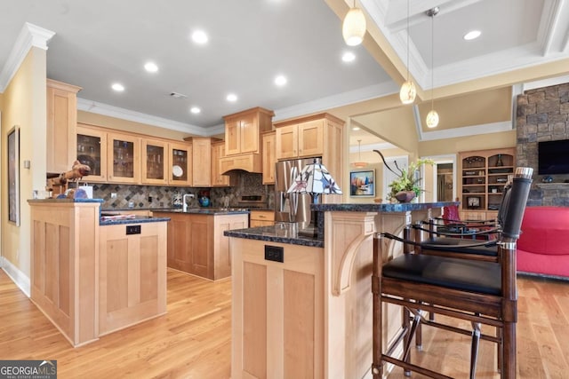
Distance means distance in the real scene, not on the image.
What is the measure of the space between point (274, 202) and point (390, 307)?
3479 mm

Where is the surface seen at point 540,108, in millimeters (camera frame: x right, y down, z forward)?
(4973, -1569, 5363)

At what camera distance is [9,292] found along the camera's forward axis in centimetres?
305

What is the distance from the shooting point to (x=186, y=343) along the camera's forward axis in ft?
6.68

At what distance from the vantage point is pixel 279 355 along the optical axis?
1.39m

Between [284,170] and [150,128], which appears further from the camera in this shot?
[150,128]

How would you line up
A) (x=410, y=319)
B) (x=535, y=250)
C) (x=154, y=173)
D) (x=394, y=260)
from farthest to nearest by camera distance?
(x=154, y=173), (x=535, y=250), (x=410, y=319), (x=394, y=260)

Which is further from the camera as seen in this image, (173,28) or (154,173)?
(154,173)

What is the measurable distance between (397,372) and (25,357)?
95.8 inches

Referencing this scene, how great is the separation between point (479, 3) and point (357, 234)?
8.78 feet

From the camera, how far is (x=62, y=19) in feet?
8.26

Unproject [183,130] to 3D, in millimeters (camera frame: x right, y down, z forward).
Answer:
(-2206, -1302, 6047)

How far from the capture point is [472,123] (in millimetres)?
7094

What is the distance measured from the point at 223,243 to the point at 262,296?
2.36 meters

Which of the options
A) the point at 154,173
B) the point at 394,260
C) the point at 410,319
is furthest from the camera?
the point at 154,173

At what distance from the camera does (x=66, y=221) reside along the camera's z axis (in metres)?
2.12

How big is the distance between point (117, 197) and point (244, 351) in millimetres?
4607

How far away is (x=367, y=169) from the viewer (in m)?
9.34

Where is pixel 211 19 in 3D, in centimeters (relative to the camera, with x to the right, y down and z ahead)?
(-66, -154, 249)

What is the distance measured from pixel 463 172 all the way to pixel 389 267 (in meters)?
7.30

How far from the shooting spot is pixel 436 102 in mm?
6742

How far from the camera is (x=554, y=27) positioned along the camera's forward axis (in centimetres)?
261

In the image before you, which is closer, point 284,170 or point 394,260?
point 394,260
